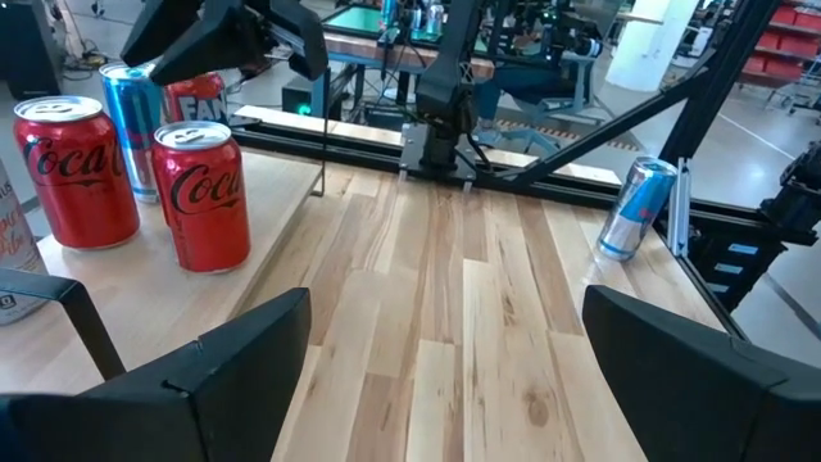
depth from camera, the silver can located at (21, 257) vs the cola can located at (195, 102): closer
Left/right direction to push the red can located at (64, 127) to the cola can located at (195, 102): right.
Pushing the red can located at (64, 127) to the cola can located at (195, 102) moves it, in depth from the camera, farther
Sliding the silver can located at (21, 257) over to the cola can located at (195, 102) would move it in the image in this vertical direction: up.
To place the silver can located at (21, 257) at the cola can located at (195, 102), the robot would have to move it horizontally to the right in the image.
